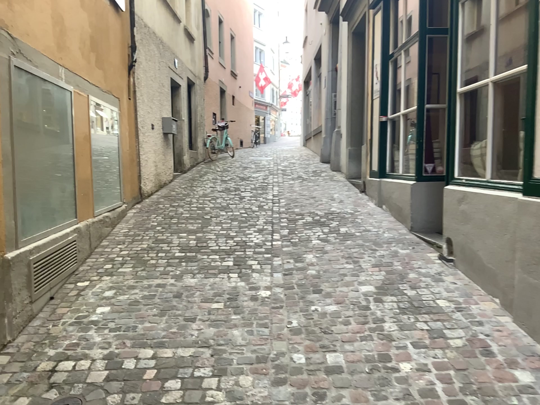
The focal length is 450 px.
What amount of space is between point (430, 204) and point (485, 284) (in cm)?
143

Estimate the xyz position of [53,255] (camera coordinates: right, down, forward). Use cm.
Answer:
(-162, 40, 343)

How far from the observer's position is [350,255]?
4.18 m

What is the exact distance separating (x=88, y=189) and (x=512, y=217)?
3660 millimetres

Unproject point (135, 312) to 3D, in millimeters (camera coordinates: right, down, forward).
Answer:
(-915, 768, 3156)

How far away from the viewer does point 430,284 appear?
339 centimetres

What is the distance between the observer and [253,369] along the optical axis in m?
2.43

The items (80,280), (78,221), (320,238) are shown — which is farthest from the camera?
(320,238)

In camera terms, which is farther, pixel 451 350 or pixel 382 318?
pixel 382 318

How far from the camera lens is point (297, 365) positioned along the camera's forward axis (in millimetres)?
2443

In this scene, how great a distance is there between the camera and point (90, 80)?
15.1 feet

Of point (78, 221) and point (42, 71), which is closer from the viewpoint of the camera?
point (42, 71)

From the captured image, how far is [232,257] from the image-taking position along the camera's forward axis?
423 centimetres

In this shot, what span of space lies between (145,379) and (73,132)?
8.56 ft

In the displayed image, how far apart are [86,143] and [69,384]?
2.66 metres

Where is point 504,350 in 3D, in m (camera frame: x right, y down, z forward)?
(1.32, 0.82, 2.49)

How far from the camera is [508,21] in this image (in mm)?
3584

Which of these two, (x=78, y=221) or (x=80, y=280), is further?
(x=78, y=221)

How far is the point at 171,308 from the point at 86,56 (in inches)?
110

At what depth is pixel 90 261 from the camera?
4.23m

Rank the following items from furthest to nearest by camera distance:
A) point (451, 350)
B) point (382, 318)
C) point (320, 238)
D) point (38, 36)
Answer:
point (320, 238), point (38, 36), point (382, 318), point (451, 350)

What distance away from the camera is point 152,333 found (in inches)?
112

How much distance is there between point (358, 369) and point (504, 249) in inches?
52.1
